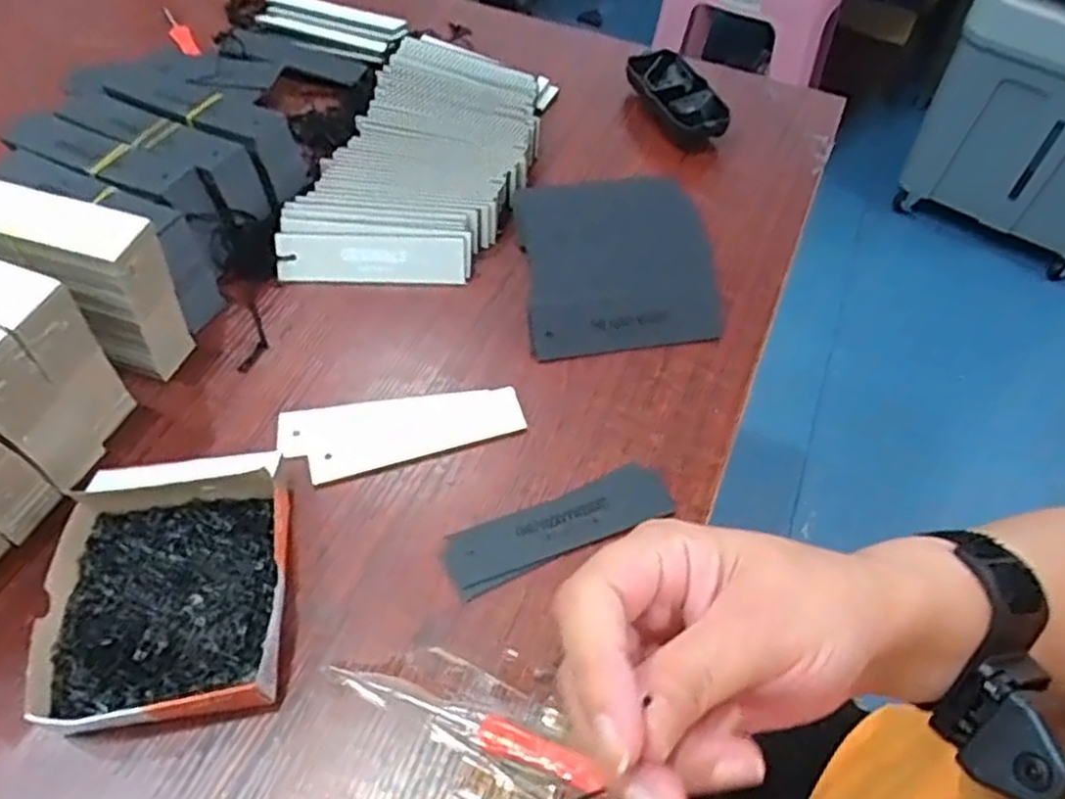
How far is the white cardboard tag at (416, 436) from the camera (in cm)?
44.8
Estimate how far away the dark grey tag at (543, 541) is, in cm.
42.1
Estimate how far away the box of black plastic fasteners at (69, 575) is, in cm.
37.8
